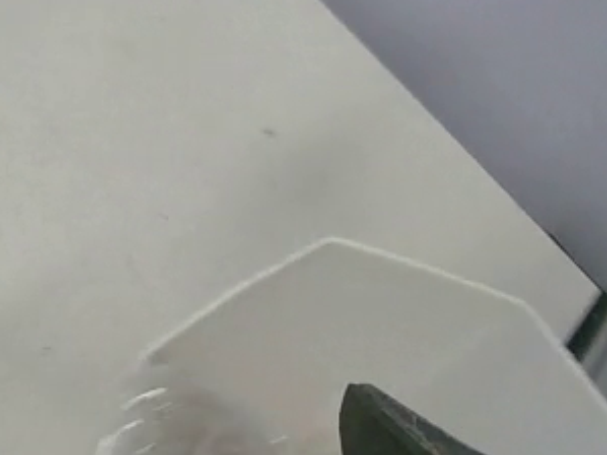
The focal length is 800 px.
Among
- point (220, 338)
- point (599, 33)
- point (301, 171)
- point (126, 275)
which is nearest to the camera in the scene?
point (220, 338)

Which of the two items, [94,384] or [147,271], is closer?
[94,384]

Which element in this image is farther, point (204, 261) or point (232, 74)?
point (232, 74)

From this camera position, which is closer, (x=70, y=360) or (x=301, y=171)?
(x=70, y=360)

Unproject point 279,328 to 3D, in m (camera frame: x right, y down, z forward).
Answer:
(-0.010, 0.038, 0.300)

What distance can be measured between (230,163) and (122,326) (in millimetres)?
184

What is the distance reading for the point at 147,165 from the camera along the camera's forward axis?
0.623 meters

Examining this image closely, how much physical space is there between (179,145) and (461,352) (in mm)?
374

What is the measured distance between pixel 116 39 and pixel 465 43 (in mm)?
351

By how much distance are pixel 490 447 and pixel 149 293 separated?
29.4 centimetres

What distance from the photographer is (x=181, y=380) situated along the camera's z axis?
23.5cm

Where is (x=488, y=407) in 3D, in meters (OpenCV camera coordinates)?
(0.075, 0.074, 0.339)

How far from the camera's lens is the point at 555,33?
0.784 metres

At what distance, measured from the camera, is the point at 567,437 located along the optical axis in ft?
1.054

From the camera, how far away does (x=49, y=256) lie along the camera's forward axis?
54.0 centimetres

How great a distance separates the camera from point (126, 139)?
626 millimetres

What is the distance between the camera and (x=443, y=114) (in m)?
0.881

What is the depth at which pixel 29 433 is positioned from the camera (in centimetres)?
47.1

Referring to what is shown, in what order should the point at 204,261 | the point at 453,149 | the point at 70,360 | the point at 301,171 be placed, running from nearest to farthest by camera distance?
1. the point at 70,360
2. the point at 204,261
3. the point at 301,171
4. the point at 453,149

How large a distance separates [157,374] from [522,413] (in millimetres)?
168

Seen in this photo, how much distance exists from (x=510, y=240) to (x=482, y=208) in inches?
1.58

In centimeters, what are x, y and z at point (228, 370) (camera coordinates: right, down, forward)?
(-2.7, 5.2, 28.8)

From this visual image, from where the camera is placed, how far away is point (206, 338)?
252mm
